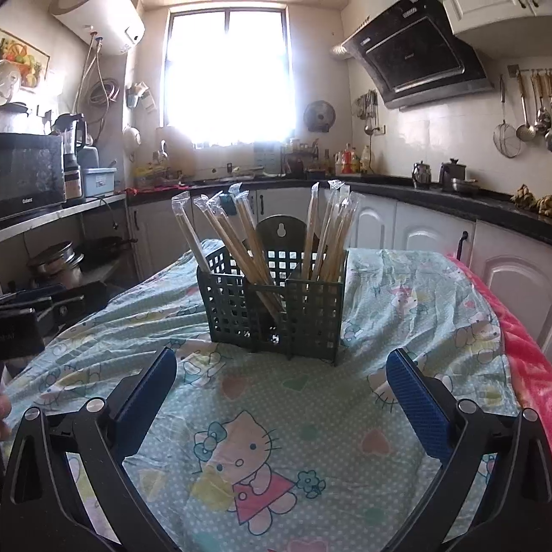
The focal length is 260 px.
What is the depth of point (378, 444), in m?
0.19
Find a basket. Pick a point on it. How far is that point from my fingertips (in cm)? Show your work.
Where the fingertips would meet: at (283, 350), depth ≈ 12.9 cm
Basket: at (308, 330), depth ≈ 29.9 cm
Ahead = object depth − fingertip depth = 29.9 − 12.9 = 17.0 cm
Right of the fingertips ≈ 3.0 cm
Down from the fingertips ≈ 2.3 cm
Total distance = √(ahead² + right² + down²) = √(17.0² + 3.0² + 2.3²) = 17.4 cm
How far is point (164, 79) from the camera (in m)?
1.59
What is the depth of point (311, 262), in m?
0.33
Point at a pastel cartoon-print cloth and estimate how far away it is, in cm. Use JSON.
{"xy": [263, 451], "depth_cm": 19.2}
